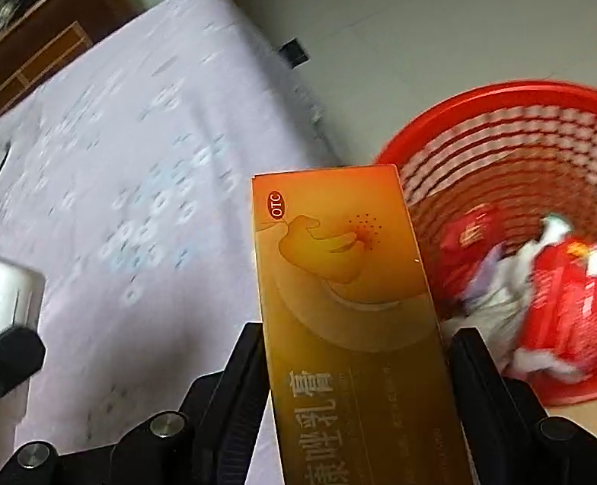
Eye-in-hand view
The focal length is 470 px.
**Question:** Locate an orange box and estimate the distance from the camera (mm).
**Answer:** x=352, y=321, 116 millimetres

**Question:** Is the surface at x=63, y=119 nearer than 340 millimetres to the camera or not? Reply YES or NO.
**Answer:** NO

